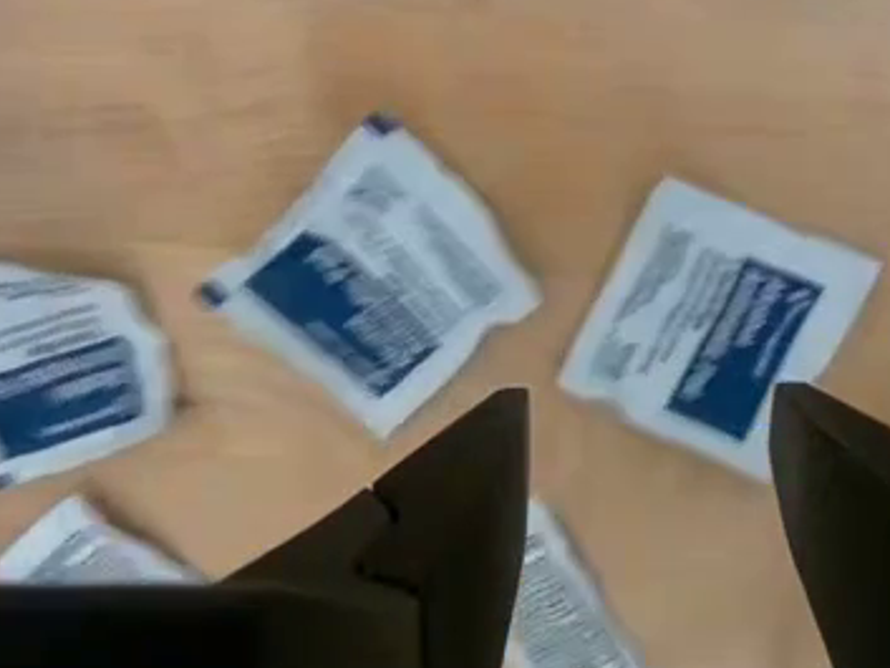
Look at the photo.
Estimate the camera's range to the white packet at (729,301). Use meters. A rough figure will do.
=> 0.17 m
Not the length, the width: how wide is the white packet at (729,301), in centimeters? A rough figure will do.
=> 5 cm
